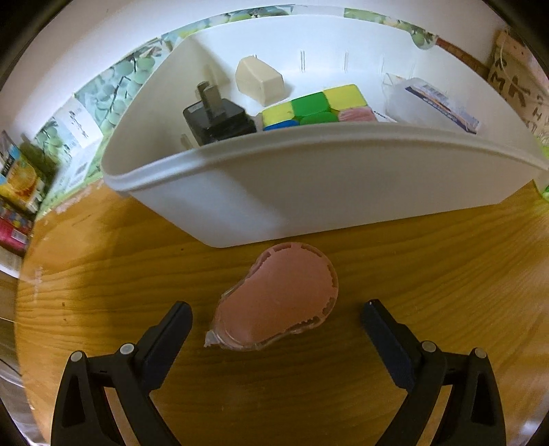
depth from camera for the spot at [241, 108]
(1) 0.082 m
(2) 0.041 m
(1) 0.082 m
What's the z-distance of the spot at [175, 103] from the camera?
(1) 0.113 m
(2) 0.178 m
(1) 0.113 m
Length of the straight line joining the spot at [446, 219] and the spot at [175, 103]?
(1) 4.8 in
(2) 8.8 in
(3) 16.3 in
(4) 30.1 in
(2) 8.8 in
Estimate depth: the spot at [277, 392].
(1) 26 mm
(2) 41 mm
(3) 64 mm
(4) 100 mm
(4) 100 mm
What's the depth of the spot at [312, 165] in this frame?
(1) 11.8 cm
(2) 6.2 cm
(2) 6.2 cm
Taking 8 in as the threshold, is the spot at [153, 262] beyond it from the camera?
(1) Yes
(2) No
(2) No
